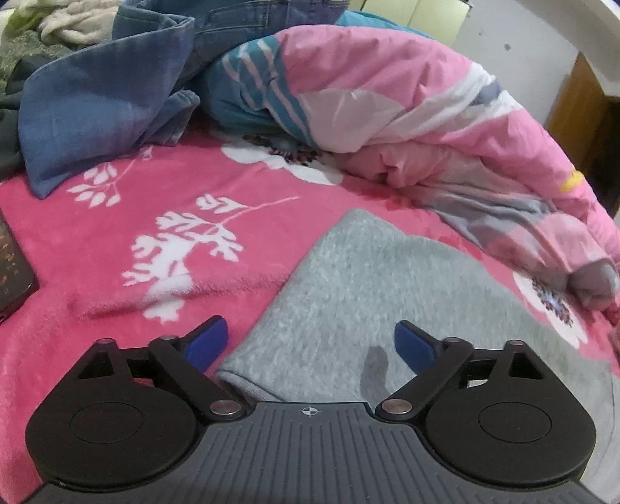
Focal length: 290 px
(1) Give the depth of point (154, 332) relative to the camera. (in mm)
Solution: Estimated at 127 mm.
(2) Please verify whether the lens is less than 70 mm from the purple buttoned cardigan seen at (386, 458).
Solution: I don't see any purple buttoned cardigan in this image.
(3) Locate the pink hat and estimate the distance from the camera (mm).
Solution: There isn't a pink hat in this view.
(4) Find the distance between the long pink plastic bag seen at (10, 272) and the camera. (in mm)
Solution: I don't see any long pink plastic bag in this image.
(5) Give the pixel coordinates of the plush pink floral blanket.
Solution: (116, 240)
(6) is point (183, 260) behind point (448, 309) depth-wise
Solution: no
